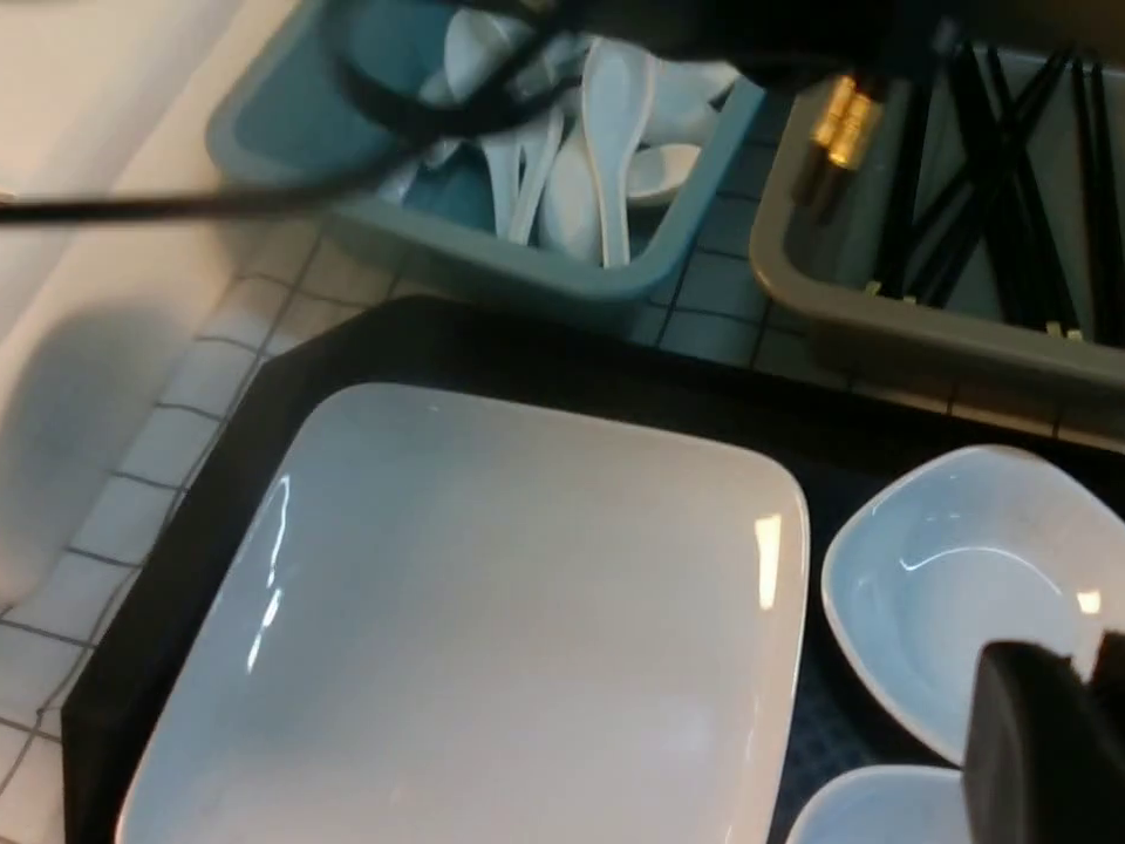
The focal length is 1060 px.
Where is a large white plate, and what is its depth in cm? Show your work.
Position in the image: (490, 664)
Opposite edges: (209, 614), (803, 614)
Size in pixels = 803 − 209 = 594 px
True size ≈ 24.8 cm
Distance from the camera = focal length × true size / size in pixels = 1060 × 24.8 / 594 = 44.3 cm
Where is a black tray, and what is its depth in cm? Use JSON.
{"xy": [850, 441], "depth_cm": 48.9}
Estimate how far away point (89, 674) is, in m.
0.43
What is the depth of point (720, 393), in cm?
50.3
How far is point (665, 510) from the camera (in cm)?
47.1
